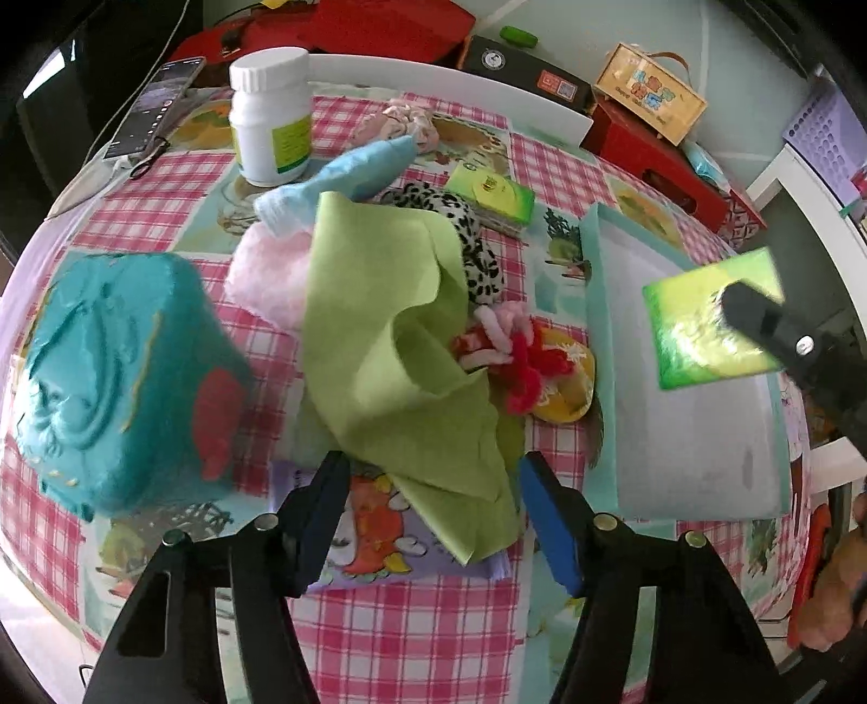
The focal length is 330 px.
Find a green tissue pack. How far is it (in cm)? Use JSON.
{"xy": [697, 348], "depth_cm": 9.9}
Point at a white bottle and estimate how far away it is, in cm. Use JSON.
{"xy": [275, 116], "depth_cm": 14.3}
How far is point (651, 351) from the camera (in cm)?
20.8
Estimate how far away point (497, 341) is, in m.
0.14
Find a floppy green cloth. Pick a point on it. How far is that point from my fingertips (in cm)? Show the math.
Where the fingertips would meet: at (431, 459), depth ≈ 13.1 cm
Floppy green cloth: at (386, 282), depth ≈ 12.4 cm
Forward = object depth - fingertip depth = 12.4 - 13.1 = -0.7 cm
Right of the fingertips ≈ -1.7 cm
Down from the fingertips ≈ -6.9 cm
Straight-line distance = √(forward² + right² + down²) = √((-0.7)² + (-1.7)² + (-6.9)²) = 7.1 cm
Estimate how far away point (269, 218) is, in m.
0.12
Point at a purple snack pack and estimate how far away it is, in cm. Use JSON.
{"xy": [380, 543], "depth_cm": 11.7}
